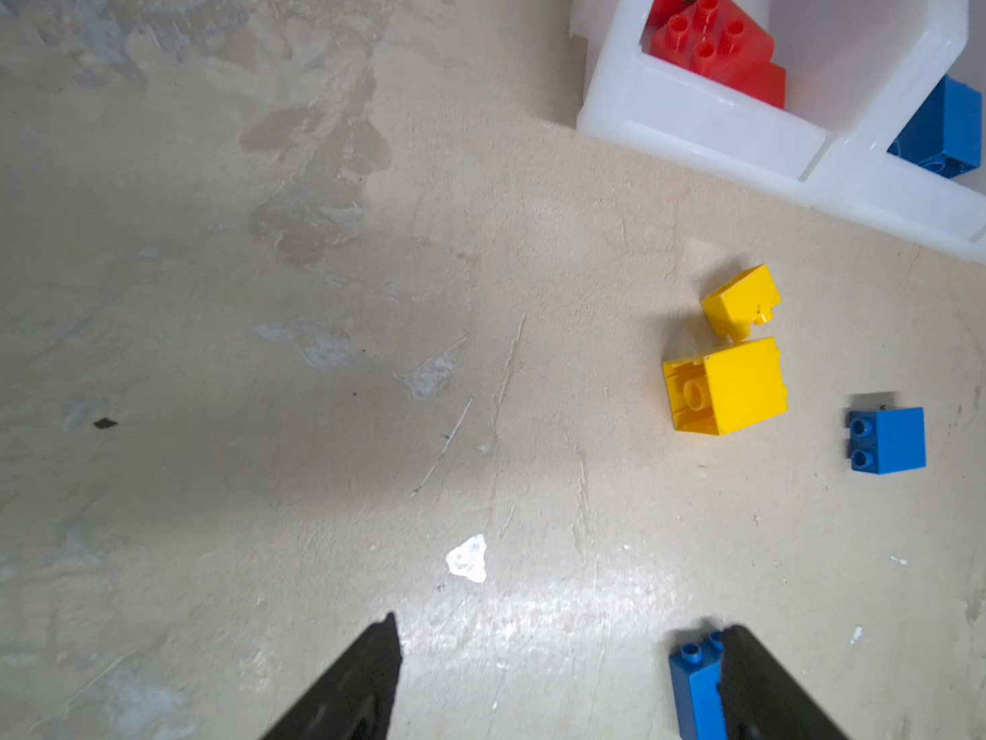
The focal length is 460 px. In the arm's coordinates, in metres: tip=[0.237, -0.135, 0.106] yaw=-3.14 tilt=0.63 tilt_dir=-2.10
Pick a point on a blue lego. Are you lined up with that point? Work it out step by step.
Blue lego: at (888, 435)
Where the gripper would land if it went straight down: (472, 543)
Offset right in the picture ≈ 0.220 m
Offset up in the picture ≈ 0.039 m
Picture right, in the arm's axes = (cos(yaw), sin(yaw)) = (cos(-3.14), sin(-3.14)) = (-1.000, -0.002)
Picture up, in the arm's axes = (-sin(yaw), cos(yaw)) = (0.002, -1.000)
Move = offset right × picture right + offset up × picture up = 0.220 × (-1.000, -0.002) + 0.039 × (0.002, -1.000) = (-0.220, -0.039) m
Goal = tip + move = (0.237, -0.135) + (-0.220, -0.039) = (0.017, -0.174) m
Length of the move = √((-0.220)² + (-0.039)²) = 0.223 m
Lined up (within 0.02 m)? 0.223 ≥ 0.02, so no
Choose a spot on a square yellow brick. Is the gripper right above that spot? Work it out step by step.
Square yellow brick: at (725, 387)
Where the gripper would land if it went straight down: (472, 543)
Offset right in the picture ≈ 0.098 m
Offset up in the picture ≈ 0.059 m
Picture right, in the arm's axes = (cos(yaw), sin(yaw)) = (cos(-3.14), sin(-3.14)) = (-1.000, -0.002)
Picture up, in the arm's axes = (-sin(yaw), cos(yaw)) = (0.002, -1.000)
Move = offset right × picture right + offset up × picture up = 0.098 × (-1.000, -0.002) + 0.059 × (0.002, -1.000) = (-0.098, -0.059) m
Goal = tip + move = (0.237, -0.135) + (-0.098, -0.059) = (0.139, -0.194) m
Length of the move = √((-0.098)² + (-0.059)²) = 0.114 m
Lined up (within 0.02 m)? 0.114 ≥ 0.02, so no
